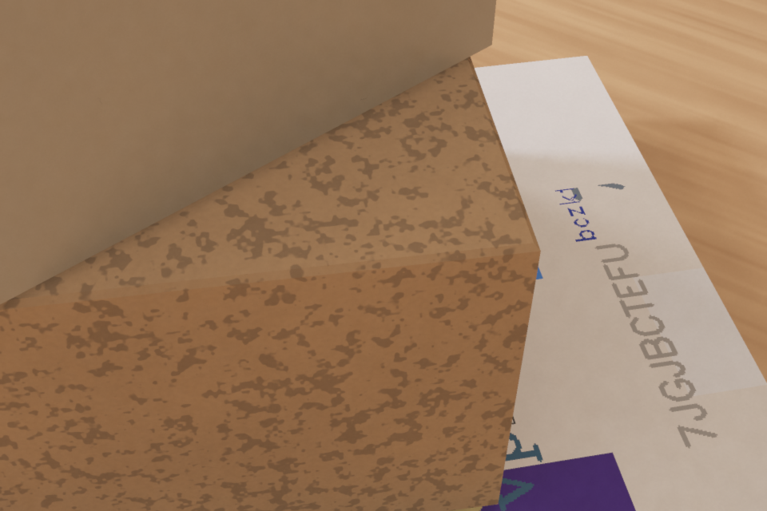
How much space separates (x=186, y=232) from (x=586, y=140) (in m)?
0.14

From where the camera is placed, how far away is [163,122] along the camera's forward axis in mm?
124

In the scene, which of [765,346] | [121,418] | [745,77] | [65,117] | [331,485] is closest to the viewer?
[65,117]

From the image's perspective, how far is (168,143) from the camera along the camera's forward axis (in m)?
0.13

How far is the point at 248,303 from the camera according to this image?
13.1 centimetres

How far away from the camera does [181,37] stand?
11.9 cm

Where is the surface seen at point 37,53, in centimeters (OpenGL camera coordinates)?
(-3.6, 2.1, -10.7)

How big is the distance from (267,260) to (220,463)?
0.04m

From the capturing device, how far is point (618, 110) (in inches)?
11.17

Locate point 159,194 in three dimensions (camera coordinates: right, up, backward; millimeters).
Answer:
(-28, 8, -131)

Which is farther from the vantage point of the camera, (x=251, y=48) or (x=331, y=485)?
(x=331, y=485)

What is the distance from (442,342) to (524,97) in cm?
12.8

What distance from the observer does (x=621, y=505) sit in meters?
0.18

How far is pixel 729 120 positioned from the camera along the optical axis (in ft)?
0.92

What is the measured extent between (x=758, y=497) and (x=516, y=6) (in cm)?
18.4

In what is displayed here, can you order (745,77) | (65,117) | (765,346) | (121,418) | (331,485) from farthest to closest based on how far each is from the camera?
(745,77), (765,346), (331,485), (121,418), (65,117)

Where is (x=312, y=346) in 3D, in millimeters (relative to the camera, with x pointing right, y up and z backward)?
(-9, -12, -139)

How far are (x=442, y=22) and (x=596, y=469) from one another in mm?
84

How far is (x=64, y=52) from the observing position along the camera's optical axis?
0.11 meters

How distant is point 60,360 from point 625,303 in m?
0.12

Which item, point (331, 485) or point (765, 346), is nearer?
point (331, 485)

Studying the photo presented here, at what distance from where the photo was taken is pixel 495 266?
0.437 ft
